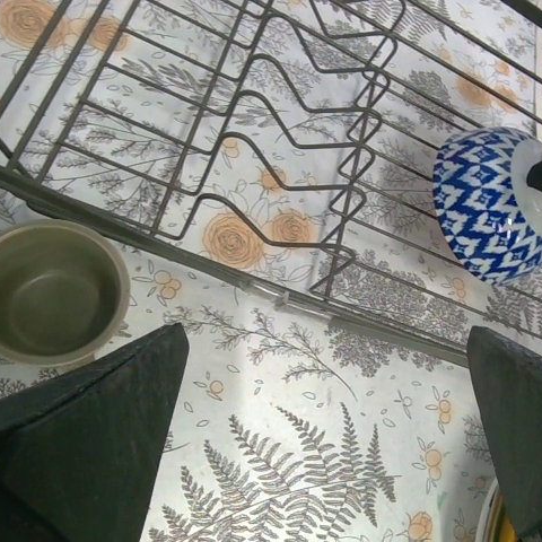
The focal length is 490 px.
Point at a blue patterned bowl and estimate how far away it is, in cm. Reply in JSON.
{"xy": [505, 225], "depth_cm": 30.2}
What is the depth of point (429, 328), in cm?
36.0
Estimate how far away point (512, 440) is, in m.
0.112
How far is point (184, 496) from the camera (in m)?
0.261
